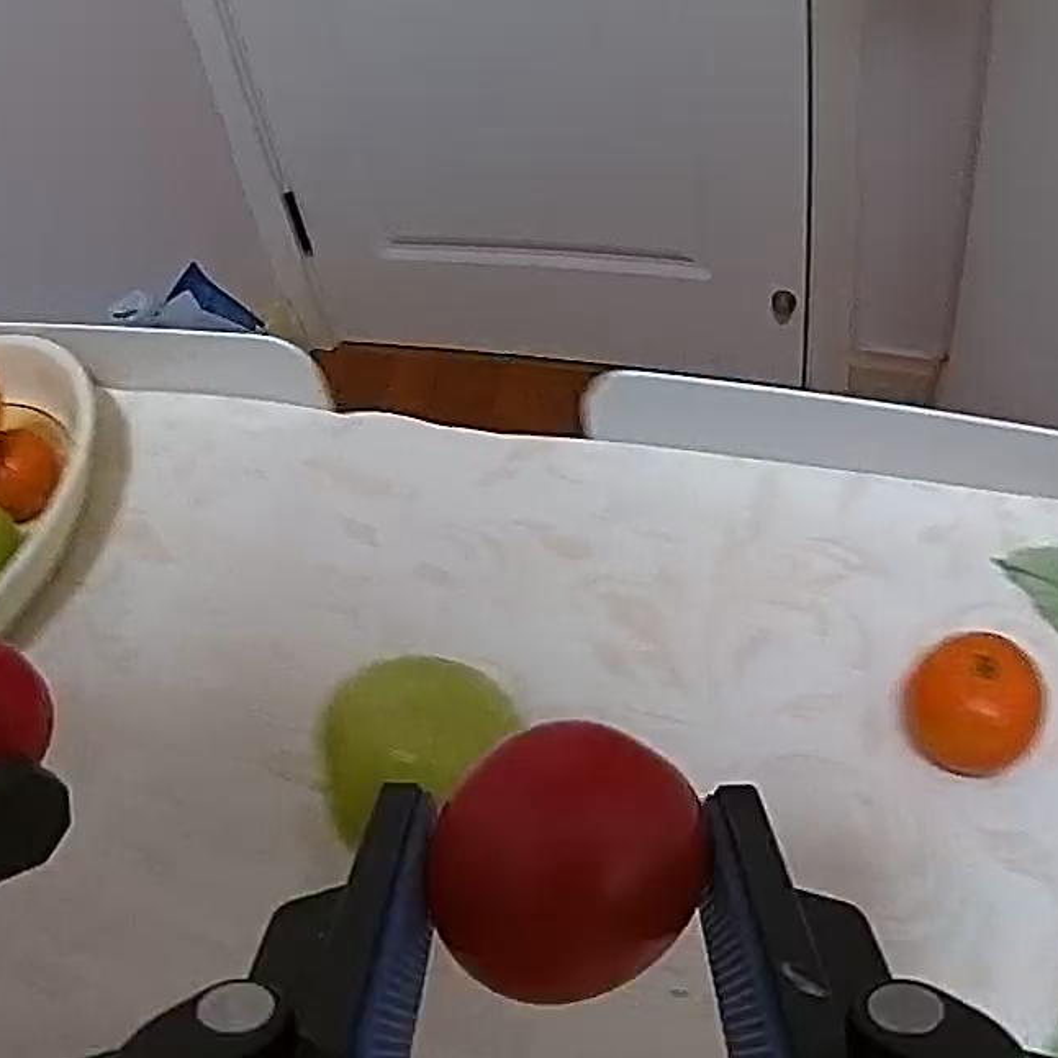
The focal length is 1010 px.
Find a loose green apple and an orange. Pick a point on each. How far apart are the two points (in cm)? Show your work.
Loose green apple: pixel (411, 726), depth ~ 23.0 cm
Orange: pixel (972, 701), depth ~ 23.8 cm
Gap in the image plane ~ 13.8 cm
Depth gap = 23.8 - 23.0 = 0.8 cm
Distance = sqrt(gap in the image plane**2 + depth gap**2) = sqrt(13.8**2 + 0.8**2) = 13.8 cm
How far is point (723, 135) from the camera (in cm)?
112.2
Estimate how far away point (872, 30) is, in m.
0.95
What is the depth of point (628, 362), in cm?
147.7
